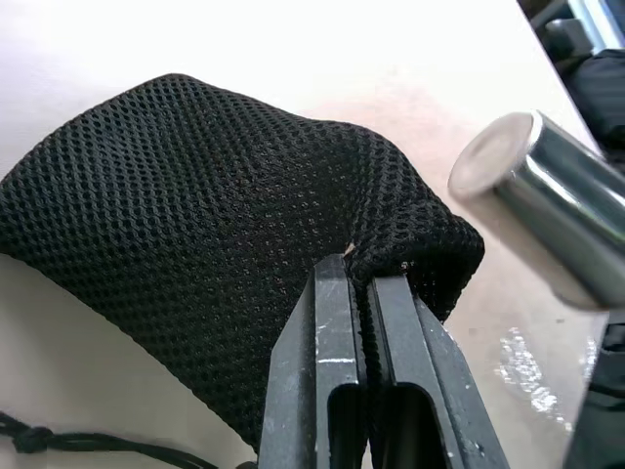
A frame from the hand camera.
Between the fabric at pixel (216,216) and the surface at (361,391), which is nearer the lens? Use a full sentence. The nearer to the camera, of the surface at (361,391) and the fabric at pixel (216,216), is the surface at (361,391).
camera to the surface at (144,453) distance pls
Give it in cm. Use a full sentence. The surface at (144,453) appears at a camera distance of 11.7 cm.
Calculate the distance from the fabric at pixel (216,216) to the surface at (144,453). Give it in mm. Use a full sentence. Taking depth into account, the fabric at pixel (216,216) and the surface at (144,453) are 77 mm apart.
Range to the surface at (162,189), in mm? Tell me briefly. The surface at (162,189) is at a depth of 116 mm.
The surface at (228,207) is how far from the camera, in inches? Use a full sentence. The range from the camera to the surface at (228,207) is 4.4 in.
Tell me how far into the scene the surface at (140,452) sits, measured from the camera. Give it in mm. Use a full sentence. From the lens, the surface at (140,452) is about 117 mm away.
